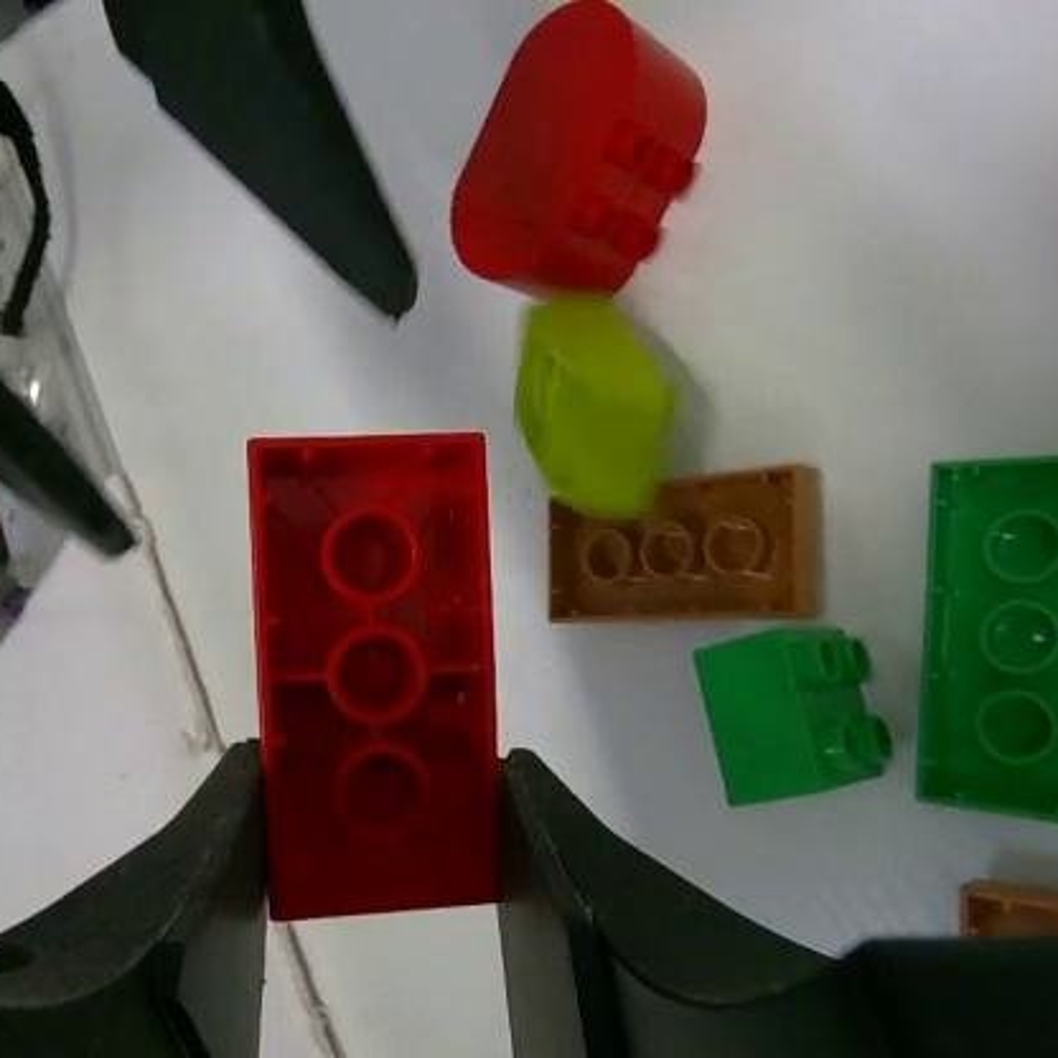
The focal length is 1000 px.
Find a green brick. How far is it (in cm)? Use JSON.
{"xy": [792, 726], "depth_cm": 18.4}
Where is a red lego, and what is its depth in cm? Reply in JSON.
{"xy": [370, 522], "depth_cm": 13.5}
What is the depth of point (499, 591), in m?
0.273
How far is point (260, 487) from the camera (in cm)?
13.2
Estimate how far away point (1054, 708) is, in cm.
17.2
